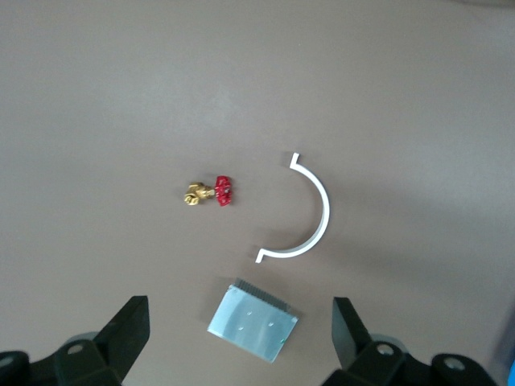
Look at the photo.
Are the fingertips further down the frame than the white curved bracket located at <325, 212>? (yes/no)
Yes.
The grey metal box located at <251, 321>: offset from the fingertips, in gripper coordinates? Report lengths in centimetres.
It's 0.5 cm to the left, 18.7 cm down and 36.0 cm forward.
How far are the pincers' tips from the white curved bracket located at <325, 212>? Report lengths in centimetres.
Roughly 37.6 cm.
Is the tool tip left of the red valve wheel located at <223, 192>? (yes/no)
no
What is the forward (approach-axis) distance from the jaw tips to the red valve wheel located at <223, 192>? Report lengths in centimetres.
Close to 34.7 cm.
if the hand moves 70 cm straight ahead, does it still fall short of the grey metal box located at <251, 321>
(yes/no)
no
